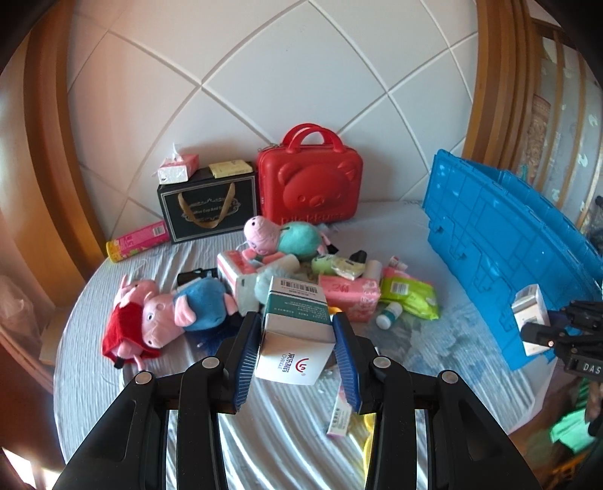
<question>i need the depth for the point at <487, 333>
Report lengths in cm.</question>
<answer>41.8</answer>
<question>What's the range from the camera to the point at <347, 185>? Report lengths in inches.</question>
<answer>24.9</answer>
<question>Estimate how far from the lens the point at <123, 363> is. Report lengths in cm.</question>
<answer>30.2</answer>
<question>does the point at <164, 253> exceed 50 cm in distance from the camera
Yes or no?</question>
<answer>yes</answer>
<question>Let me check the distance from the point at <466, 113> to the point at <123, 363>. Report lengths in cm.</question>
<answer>144.4</answer>
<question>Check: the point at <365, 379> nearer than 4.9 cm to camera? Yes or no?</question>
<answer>no</answer>
